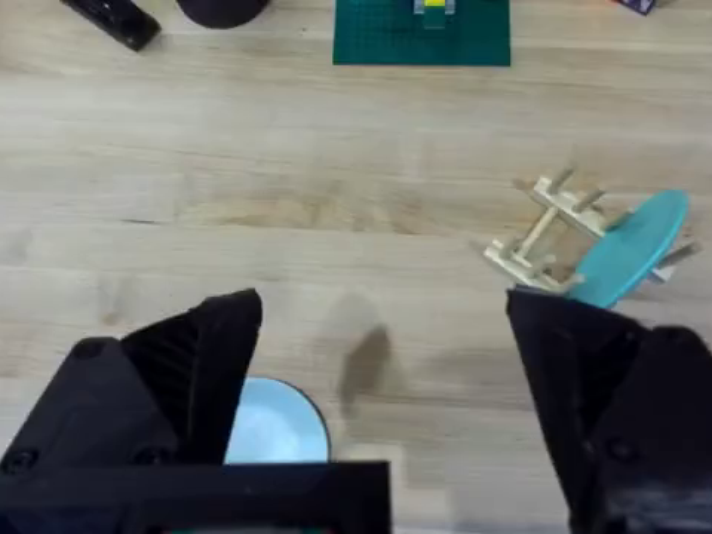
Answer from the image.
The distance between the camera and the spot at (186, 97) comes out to forty-nine centimetres.
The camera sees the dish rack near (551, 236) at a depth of forty-four centimetres.
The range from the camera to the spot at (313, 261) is forty-five centimetres.
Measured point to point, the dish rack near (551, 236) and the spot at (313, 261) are twenty centimetres apart.
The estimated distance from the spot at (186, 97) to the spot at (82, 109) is nine centimetres.
